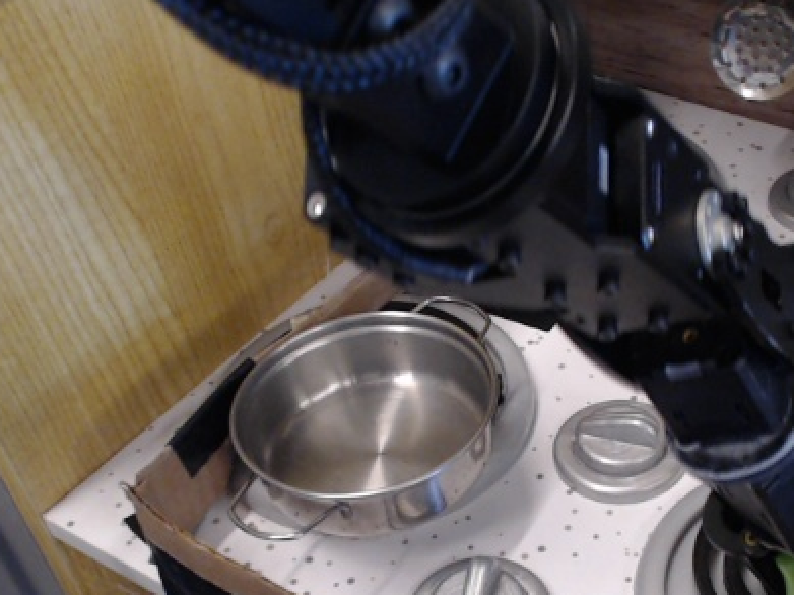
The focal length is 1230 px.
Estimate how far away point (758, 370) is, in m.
0.295
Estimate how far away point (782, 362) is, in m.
0.295
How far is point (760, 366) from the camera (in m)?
0.297
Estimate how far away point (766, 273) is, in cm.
28.5
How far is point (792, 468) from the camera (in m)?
0.323
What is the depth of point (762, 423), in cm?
30.5
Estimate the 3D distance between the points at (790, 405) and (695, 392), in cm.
2.9
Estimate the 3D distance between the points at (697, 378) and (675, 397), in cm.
1.0
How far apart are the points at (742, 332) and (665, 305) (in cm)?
2.5
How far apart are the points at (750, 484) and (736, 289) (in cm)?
7.3
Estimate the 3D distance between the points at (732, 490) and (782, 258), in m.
0.082
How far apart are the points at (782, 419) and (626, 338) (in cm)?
4.4
